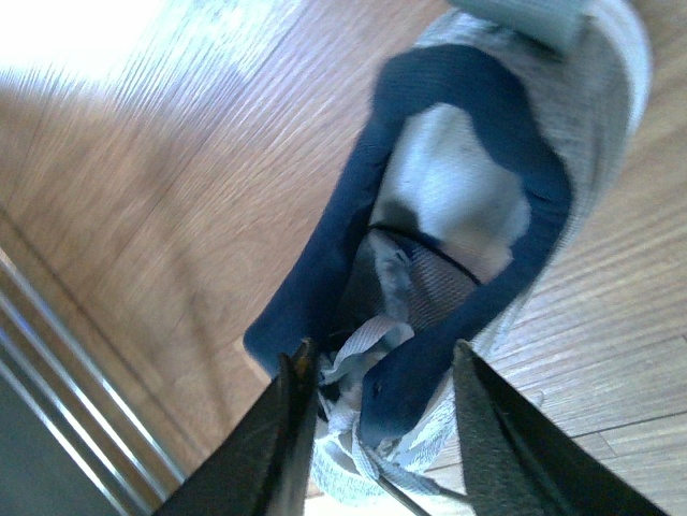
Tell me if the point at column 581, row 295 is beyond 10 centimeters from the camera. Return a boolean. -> true
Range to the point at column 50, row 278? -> approx. 47.4 centimeters
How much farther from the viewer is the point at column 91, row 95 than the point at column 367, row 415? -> approx. 19.5 centimeters
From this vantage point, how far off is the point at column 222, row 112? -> approx. 26.2 centimeters
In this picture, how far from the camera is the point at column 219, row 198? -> approx. 29.6 centimeters
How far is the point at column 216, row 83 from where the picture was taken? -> approx. 25.4 centimeters
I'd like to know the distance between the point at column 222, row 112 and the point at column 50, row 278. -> approx. 34.7 centimeters
